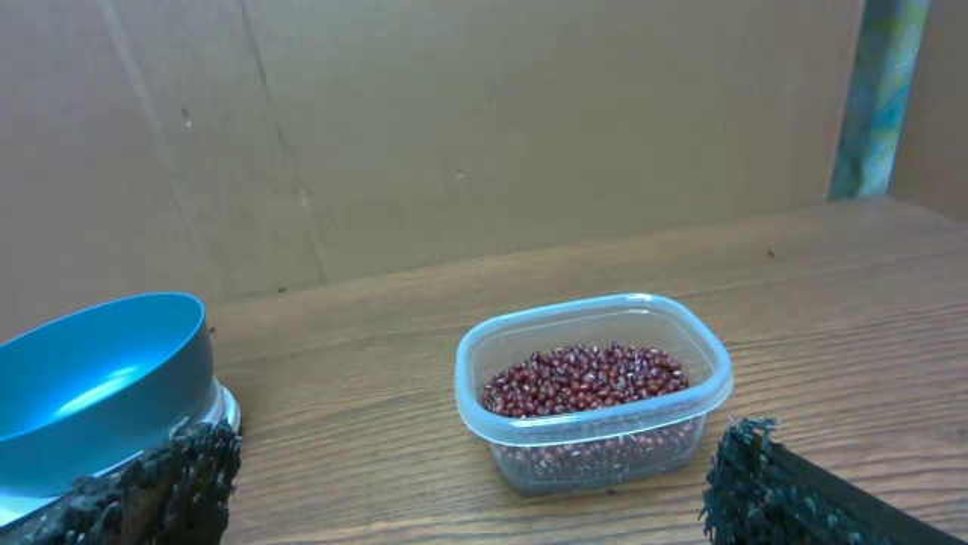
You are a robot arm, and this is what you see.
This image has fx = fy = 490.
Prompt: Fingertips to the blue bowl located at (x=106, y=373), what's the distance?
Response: 43.4 cm

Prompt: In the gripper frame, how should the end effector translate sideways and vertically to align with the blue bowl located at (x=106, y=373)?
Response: left: 30.7 cm, down: 17.1 cm

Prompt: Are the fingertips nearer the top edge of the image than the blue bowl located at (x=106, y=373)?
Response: no

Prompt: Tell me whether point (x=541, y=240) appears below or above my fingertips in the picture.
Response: above

